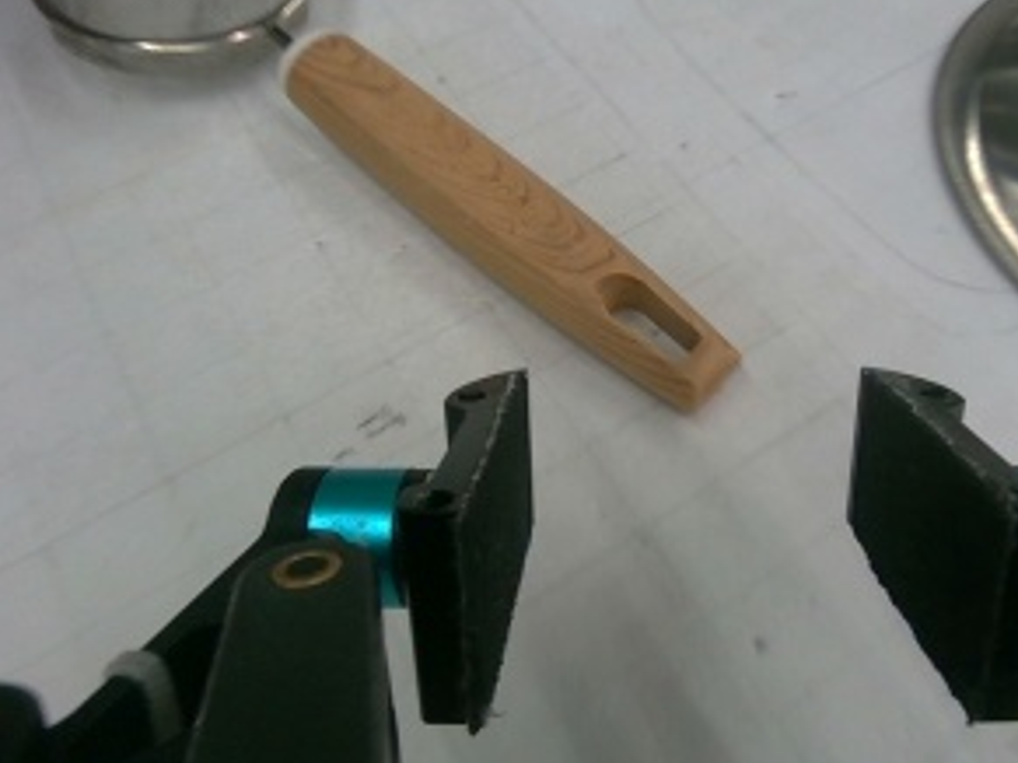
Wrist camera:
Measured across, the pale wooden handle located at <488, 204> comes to 22 millimetres.
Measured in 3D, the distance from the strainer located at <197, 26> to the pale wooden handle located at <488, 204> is 118 millimetres.
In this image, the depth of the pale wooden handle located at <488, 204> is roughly 154 millimetres.
